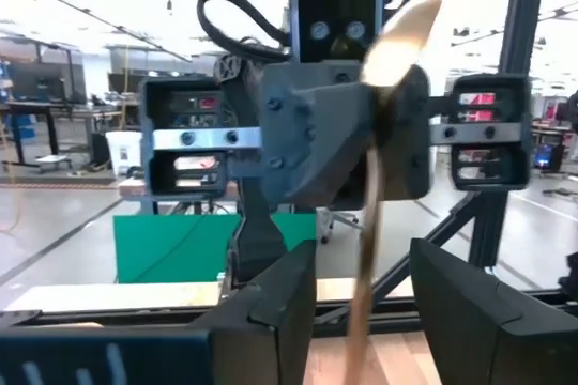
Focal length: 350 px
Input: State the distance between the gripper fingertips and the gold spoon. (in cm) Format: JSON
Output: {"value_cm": 6.1}
